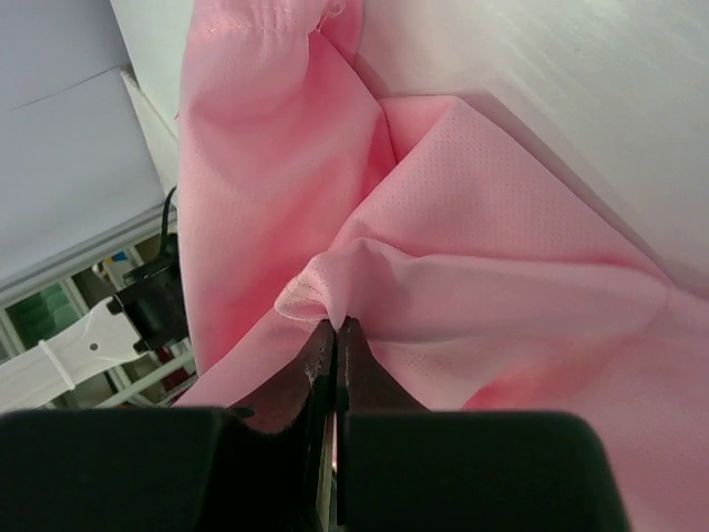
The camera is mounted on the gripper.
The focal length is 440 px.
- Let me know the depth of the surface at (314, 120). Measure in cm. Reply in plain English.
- The z-distance from the camera to the surface at (314, 120) is 15.9 centimetres.
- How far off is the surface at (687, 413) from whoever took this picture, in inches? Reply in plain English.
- The depth of the surface at (687, 413) is 4.4 inches.
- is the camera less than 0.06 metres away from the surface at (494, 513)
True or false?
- True.
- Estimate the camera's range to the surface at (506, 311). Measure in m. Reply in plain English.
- In camera coordinates, the surface at (506, 311) has a depth of 0.132 metres.
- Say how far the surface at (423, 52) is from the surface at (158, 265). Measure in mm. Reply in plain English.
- The surface at (158, 265) lies at a distance from the surface at (423, 52) of about 381 millimetres.
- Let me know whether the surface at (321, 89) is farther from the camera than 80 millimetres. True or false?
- True.
